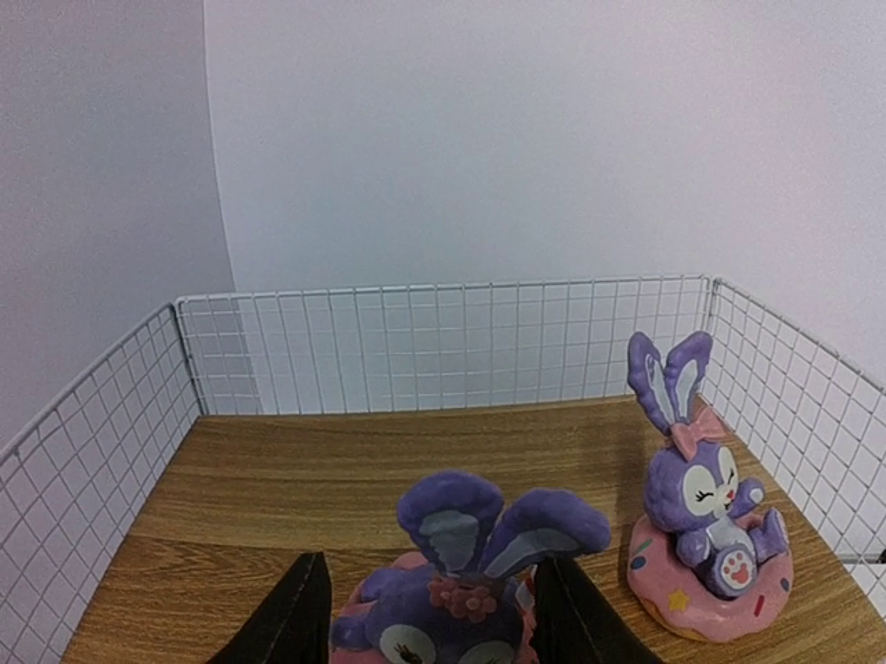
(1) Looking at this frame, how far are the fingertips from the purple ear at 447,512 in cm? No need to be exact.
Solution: I estimate 3 centimeters.
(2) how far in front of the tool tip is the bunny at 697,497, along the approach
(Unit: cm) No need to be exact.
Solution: Roughly 3 centimeters ahead of the tips.
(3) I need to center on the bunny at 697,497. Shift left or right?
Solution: For the bunny at 697,497, it's right.
